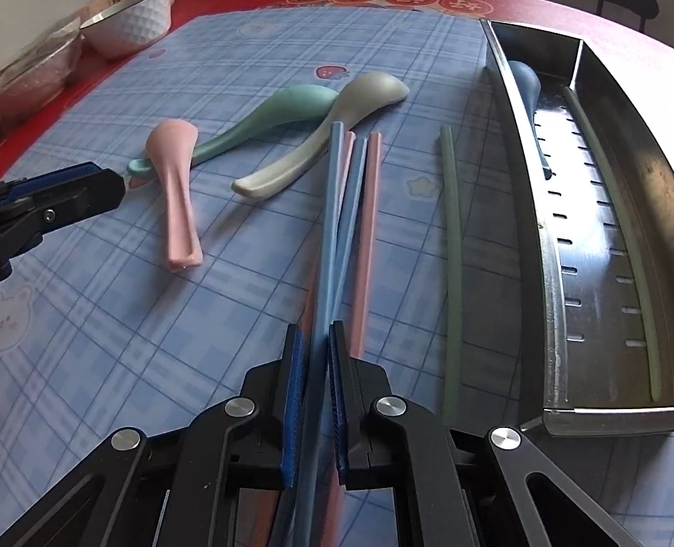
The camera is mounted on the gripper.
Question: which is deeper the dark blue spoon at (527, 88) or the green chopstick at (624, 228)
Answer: The dark blue spoon

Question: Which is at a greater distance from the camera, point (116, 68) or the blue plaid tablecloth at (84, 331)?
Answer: Point (116, 68)

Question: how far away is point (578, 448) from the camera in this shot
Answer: Approximately 0.101 meters

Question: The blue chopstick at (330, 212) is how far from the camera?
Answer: Approximately 0.159 meters

